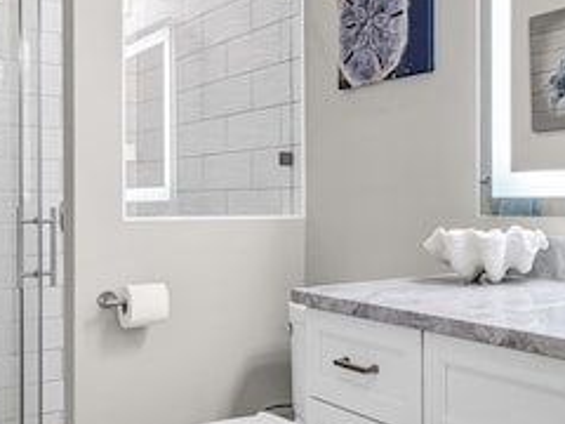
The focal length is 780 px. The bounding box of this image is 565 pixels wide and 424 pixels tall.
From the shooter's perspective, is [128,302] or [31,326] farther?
[31,326]

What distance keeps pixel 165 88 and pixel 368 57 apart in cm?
70

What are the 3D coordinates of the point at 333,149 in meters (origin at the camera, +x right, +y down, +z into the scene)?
(0.18, -0.20, 2.59)

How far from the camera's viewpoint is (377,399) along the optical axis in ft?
4.62

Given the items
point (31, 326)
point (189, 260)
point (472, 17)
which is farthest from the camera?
point (31, 326)

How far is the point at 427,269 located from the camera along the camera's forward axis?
7.28 feet

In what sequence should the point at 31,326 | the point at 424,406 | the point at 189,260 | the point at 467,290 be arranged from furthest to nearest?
the point at 31,326 > the point at 189,260 > the point at 467,290 > the point at 424,406

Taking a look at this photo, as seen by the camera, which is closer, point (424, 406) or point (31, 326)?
point (424, 406)

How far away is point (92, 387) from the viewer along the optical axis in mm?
2332

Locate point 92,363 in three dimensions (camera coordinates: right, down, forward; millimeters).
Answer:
(-526, 437, 2331)

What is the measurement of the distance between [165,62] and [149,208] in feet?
1.74

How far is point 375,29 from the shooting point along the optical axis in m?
2.37

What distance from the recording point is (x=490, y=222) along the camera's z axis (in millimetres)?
1991

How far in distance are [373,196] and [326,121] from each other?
1.21 feet

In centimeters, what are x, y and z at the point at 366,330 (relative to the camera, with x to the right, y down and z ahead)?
(16, 22, 145)

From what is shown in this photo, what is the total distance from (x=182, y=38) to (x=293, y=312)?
1082 millimetres

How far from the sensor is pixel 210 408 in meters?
2.50

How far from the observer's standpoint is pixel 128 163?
2404mm

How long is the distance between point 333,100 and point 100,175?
2.53 ft

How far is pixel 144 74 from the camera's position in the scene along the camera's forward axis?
8.41 feet

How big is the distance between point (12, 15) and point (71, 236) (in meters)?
1.44

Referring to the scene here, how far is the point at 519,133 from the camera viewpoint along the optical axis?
1.94 metres

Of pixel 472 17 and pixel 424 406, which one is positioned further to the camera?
pixel 472 17
